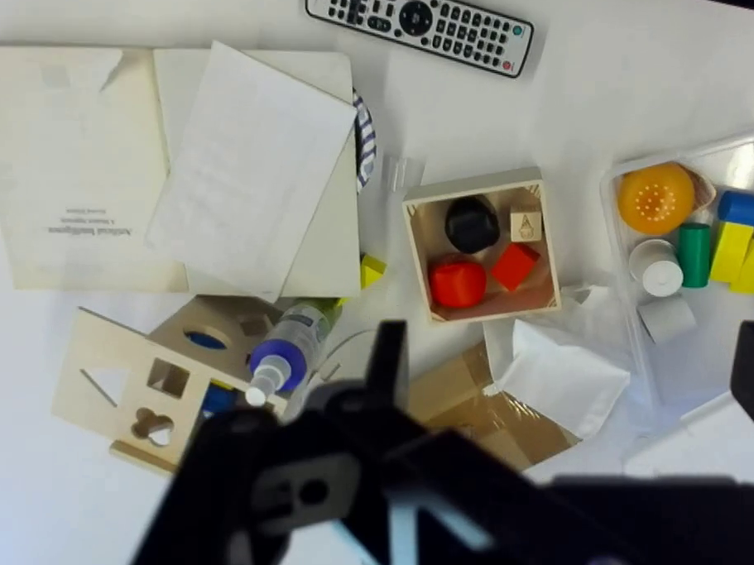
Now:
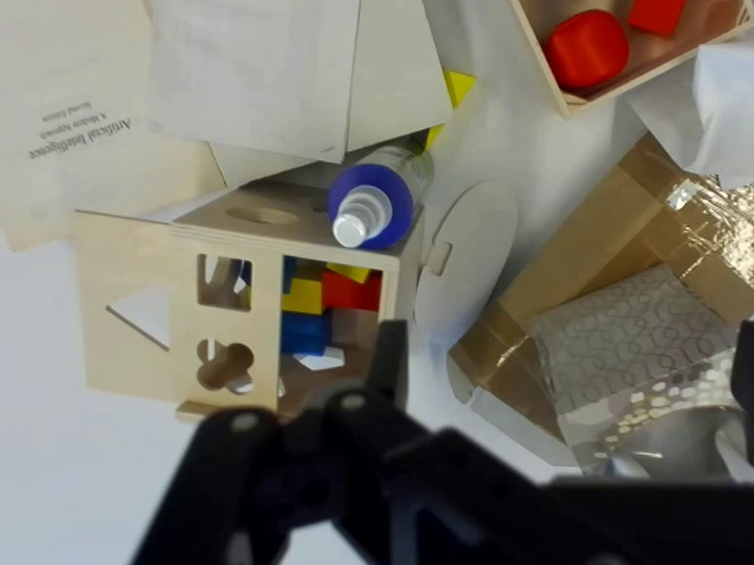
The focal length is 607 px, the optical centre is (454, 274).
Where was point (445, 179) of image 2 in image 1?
[348, 322]
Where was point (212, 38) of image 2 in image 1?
[207, 200]
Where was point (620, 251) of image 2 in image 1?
[446, 411]
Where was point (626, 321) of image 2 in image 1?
hidden
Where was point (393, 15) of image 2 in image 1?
[337, 222]
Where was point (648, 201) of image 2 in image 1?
[471, 386]
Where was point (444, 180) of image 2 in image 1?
[346, 323]
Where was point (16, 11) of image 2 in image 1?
[71, 140]
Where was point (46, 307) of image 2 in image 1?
[24, 324]
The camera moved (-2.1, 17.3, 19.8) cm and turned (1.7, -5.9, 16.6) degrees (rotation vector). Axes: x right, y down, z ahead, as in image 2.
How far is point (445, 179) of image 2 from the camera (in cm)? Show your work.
Same point in image 1: (348, 322)
Lens distortion: small
Without the rotation = (348, 322) rotated by (-1.7, 5.9, -16.6) degrees = (431, 358)
Shift in y = 358 − 179 = 179 px
Pixels from centre = 358 − 274 = 84 px
Depth = (focal length × move down − pixels from centre × move ahead) / shift = (607 × 17.3 − 84 × 19.8) / 179 = (10501.1 − 1663.2) / 179 = 8837.9 / 179 = 49.4 cm
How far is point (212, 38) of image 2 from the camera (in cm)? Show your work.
Same point in image 1: (207, 200)
Lens distortion: small
Without the rotation = (207, 200) rotated by (-1.7, 5.9, -16.6) degrees = (269, 282)
Shift in y = 282 − 38 = 244 px
Pixels from centre = 282 − 274 = 8 px
Depth = (focal length × move down − pixels from centre × move ahead) / shift = (607 × 17.3 − 8 × 19.8) / 244 = (10501.1 − 158.4) / 244 = 10342.7 / 244 = 42.4 cm
